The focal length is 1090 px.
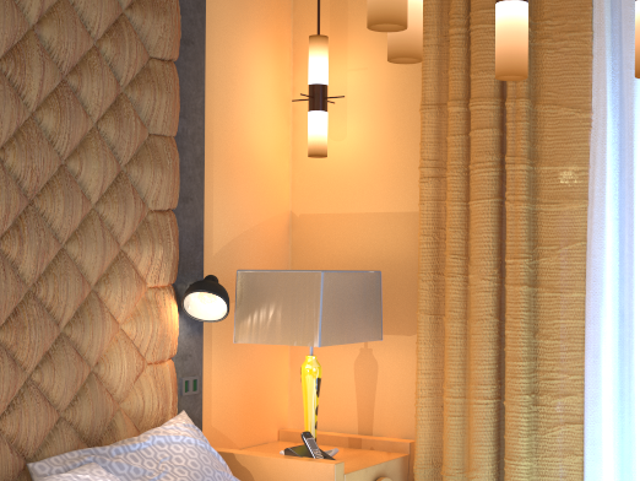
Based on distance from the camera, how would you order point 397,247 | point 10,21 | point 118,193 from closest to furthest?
point 10,21, point 118,193, point 397,247

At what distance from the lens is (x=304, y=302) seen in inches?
168

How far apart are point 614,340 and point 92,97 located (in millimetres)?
2168

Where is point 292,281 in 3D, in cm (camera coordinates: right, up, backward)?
(-11, -16, -430)

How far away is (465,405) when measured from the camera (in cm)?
442

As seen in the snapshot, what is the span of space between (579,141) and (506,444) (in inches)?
48.7

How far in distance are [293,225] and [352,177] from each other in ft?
1.27

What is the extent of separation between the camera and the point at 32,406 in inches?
145

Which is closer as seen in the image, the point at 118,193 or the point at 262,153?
the point at 118,193

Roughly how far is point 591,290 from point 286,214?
1571 mm

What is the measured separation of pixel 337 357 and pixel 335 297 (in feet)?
2.45

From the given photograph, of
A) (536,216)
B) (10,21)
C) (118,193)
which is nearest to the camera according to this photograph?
(10,21)

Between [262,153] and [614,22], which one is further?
[262,153]

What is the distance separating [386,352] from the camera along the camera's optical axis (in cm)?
484

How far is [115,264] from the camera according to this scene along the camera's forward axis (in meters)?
4.06

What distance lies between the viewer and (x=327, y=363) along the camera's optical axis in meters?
5.01

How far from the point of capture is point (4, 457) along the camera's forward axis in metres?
3.59

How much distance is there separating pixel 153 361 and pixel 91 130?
91 centimetres

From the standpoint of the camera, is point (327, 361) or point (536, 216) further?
point (327, 361)

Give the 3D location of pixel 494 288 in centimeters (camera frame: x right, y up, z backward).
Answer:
(71, -20, -436)

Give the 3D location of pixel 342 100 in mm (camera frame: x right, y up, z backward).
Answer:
(106, 643, -5005)

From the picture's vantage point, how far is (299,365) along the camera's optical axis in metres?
5.09

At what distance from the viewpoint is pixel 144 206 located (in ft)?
13.7
